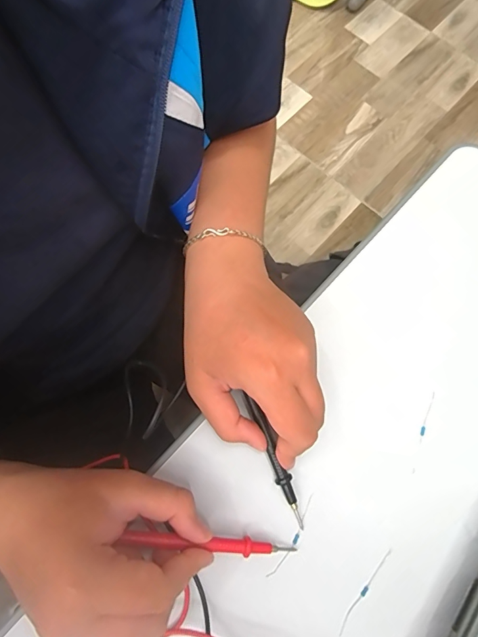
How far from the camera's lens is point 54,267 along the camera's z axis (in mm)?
240

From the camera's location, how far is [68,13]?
14.7cm

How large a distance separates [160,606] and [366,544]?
13.4 centimetres

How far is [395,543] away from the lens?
264mm

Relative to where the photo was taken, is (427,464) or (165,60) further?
(427,464)

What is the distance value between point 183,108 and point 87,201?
7.4cm

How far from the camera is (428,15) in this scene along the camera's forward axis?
118.9 centimetres

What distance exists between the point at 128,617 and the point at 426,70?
4.543 feet

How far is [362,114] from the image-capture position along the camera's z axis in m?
1.09

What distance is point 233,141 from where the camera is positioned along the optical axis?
30.9 cm

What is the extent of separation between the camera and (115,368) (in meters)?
0.39

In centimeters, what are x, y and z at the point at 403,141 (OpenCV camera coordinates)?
(44.0, -47.8, 108.9)

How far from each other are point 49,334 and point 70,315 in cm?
1.9

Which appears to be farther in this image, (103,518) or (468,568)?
(468,568)

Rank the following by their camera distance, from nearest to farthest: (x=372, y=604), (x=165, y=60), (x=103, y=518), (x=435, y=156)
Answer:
1. (x=165, y=60)
2. (x=103, y=518)
3. (x=372, y=604)
4. (x=435, y=156)

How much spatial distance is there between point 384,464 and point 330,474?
0.04 metres

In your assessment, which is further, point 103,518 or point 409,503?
point 409,503

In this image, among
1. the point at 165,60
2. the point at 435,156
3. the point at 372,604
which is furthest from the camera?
the point at 435,156

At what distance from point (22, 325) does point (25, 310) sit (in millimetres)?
11

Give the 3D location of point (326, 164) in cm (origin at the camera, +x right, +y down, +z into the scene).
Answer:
(22.5, -40.2, 104.9)

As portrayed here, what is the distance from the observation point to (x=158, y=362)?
1.323 ft

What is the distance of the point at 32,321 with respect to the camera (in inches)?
9.80

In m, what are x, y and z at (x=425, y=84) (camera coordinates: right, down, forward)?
(0.516, -0.651, 1.121)
